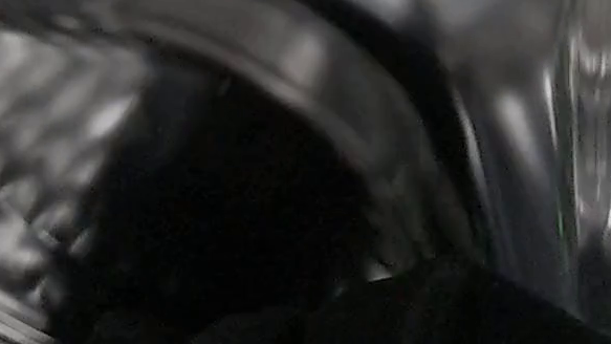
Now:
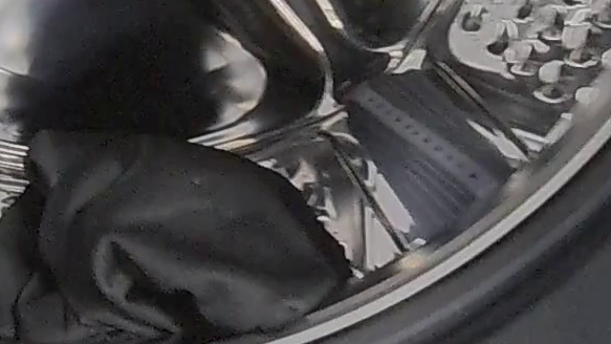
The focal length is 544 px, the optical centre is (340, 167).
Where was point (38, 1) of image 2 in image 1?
[124, 162]
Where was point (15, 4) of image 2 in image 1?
[88, 156]
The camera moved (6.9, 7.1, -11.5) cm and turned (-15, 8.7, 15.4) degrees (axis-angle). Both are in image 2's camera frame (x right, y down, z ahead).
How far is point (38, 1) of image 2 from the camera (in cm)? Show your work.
In image 1: (124, 162)
Lens distortion: too large to triangulate
Estimated depth: about 27.5 cm
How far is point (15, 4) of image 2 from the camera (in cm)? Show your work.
In image 1: (88, 156)
Lens distortion: too large to triangulate
Estimated depth: about 27.0 cm
